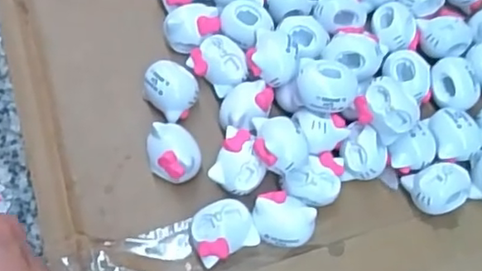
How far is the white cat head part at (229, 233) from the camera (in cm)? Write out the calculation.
Endpoints: (193, 246), (251, 216)
Actual size ≈ 2.7 cm
Size in pixels = √((251 - 193)² + (246 - 216)²) = 65 px
Focal length ≈ 600 px
Distance = focal length × actual size / size in pixels = 600 × 2.7 / 65 = 24.9 cm
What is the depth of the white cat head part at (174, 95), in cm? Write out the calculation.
Endpoints: (171, 61), (171, 123)
Actual size ≈ 2.8 cm
Size in pixels = 123 - 61 = 62 px
Distance = focal length × actual size / size in pixels = 600 × 2.8 / 62 = 27.1 cm
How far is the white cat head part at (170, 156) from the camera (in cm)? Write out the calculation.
Endpoints: (173, 123), (173, 184)
Actual size ≈ 2.6 cm
Size in pixels = 184 - 123 = 61 px
Distance = focal length × actual size / size in pixels = 600 × 2.6 / 61 = 25.6 cm
